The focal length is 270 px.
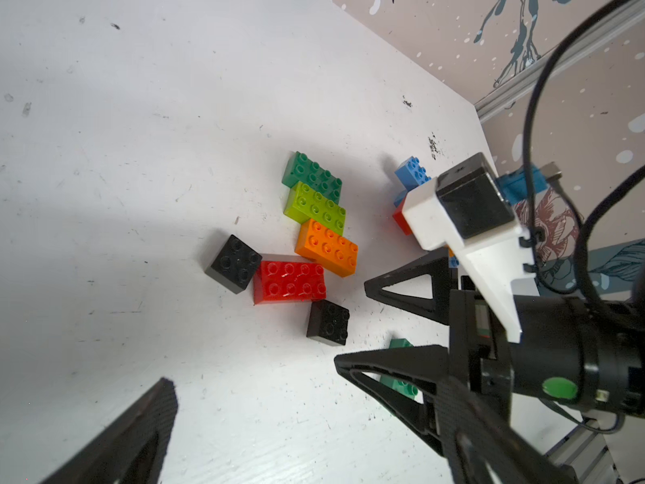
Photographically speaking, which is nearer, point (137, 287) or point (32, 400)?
point (32, 400)

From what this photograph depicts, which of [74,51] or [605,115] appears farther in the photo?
[605,115]

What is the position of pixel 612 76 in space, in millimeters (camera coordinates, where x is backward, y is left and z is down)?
(-605, -607, -327)

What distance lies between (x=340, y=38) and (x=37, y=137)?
440mm

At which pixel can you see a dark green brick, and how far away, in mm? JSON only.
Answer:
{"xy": [311, 174], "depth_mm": 282}

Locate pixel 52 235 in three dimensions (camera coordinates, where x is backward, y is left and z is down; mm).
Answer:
(-161, 172, -4)

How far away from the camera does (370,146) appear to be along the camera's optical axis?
40.7 cm

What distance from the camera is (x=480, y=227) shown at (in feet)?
0.477

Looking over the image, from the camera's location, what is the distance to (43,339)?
5.75 inches

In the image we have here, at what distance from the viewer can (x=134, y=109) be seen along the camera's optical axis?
21.4 centimetres

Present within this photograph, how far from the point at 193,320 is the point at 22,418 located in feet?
0.308

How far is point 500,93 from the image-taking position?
2.498 ft

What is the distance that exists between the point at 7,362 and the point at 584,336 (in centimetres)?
30.9

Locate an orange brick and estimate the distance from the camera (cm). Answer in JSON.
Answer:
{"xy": [327, 247], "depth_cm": 26.8}

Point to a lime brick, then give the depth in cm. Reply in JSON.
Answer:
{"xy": [315, 206], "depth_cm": 27.3}

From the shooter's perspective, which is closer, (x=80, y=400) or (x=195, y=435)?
(x=80, y=400)

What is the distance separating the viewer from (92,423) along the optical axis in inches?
5.88

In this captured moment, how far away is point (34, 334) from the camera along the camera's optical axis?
0.474ft

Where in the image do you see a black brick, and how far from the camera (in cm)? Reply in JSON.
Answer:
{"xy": [233, 263], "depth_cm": 20.7}

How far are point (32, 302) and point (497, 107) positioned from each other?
98.0 centimetres

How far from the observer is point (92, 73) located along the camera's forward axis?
203 mm
